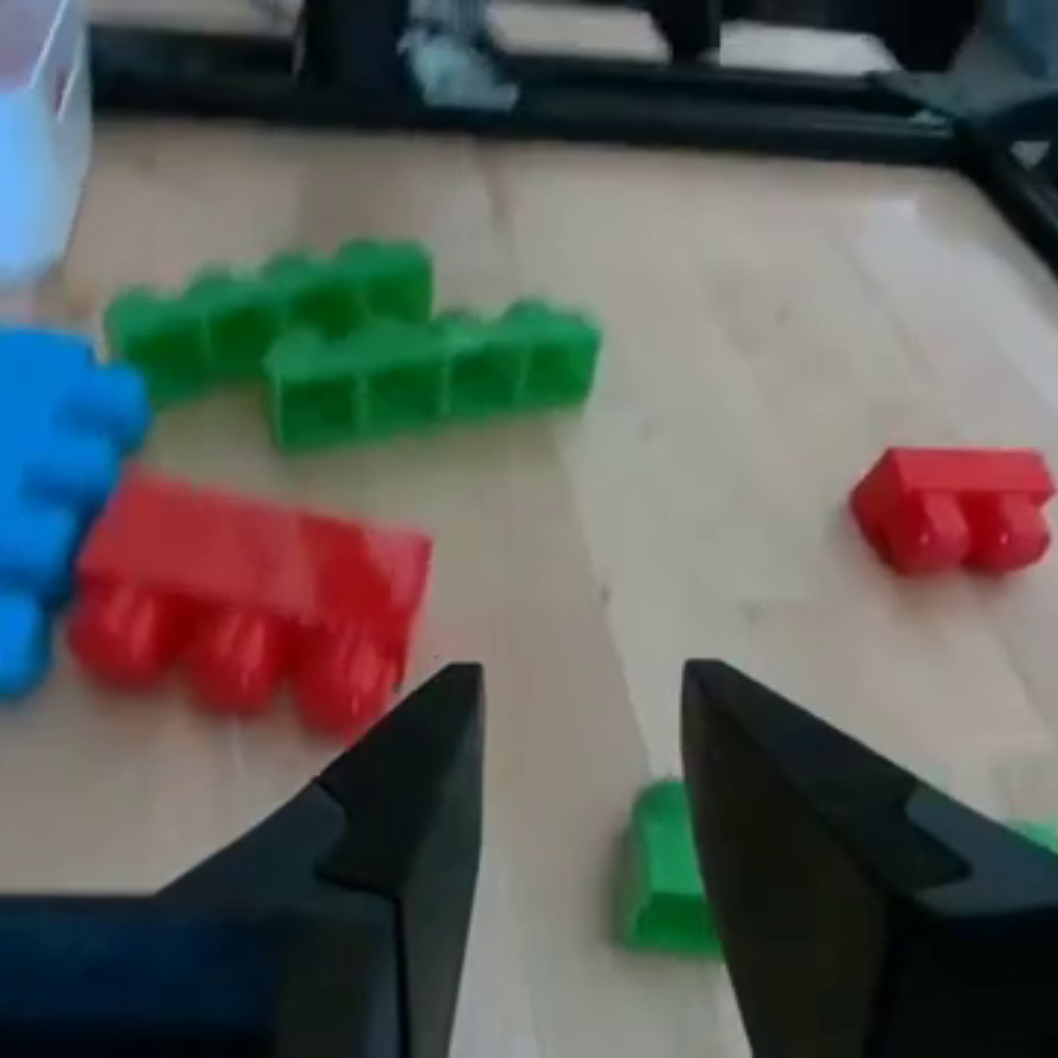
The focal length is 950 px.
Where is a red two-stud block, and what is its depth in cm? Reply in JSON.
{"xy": [944, 501], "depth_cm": 33.1}
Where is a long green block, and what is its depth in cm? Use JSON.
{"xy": [665, 921], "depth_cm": 24.2}
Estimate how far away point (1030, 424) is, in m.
0.418
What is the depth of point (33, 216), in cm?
36.2
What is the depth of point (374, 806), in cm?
7.0
